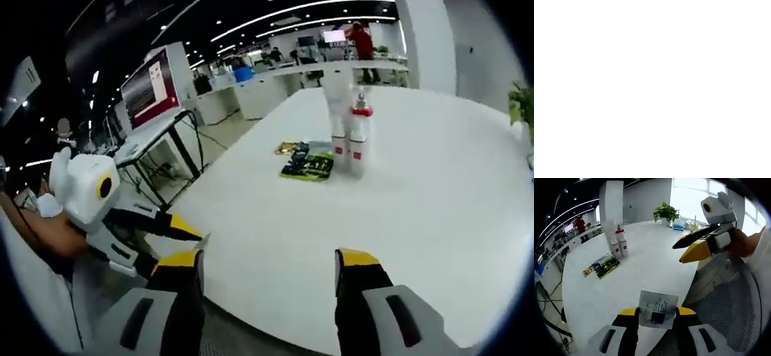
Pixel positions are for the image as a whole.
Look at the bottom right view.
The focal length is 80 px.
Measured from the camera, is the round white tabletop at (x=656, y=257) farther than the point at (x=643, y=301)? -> yes
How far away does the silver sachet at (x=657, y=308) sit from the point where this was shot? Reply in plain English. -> The silver sachet at (x=657, y=308) is at a depth of 10.6 cm.
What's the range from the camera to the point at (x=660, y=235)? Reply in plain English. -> The distance between the lens and the point at (x=660, y=235) is 57.8 cm.
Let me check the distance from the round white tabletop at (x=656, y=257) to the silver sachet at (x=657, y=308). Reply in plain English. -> Measured in 3D, the distance from the round white tabletop at (x=656, y=257) to the silver sachet at (x=657, y=308) is 26.1 cm.
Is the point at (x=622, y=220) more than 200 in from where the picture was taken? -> no
